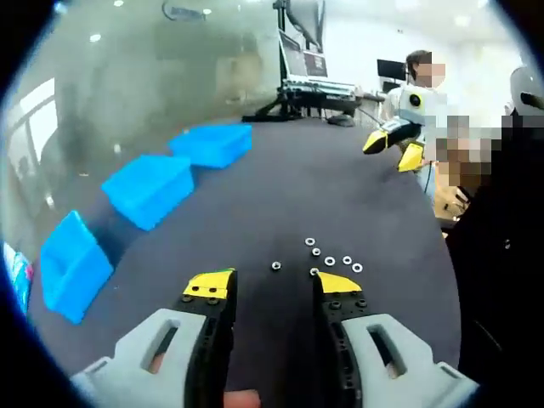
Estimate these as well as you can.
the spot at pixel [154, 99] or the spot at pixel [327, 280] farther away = the spot at pixel [154, 99]
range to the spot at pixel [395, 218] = 20 centimeters
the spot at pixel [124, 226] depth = 20 centimeters
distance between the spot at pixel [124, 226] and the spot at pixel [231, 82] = 80 centimeters
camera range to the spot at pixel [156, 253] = 16 centimeters
